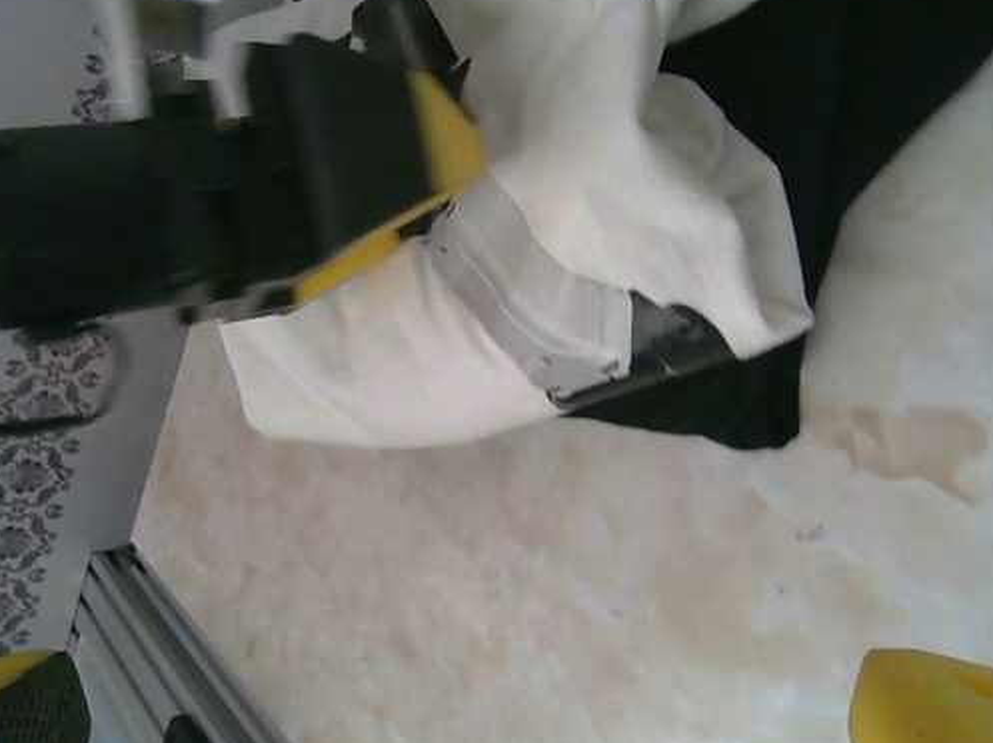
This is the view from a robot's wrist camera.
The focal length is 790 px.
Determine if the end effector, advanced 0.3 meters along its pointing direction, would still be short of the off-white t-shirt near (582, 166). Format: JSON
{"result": false}
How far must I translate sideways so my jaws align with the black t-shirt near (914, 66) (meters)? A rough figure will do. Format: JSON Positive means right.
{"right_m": 0.15}
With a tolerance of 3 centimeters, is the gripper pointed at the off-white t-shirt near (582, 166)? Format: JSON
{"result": false}
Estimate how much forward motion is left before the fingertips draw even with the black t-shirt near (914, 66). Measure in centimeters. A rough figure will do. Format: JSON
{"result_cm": 21}
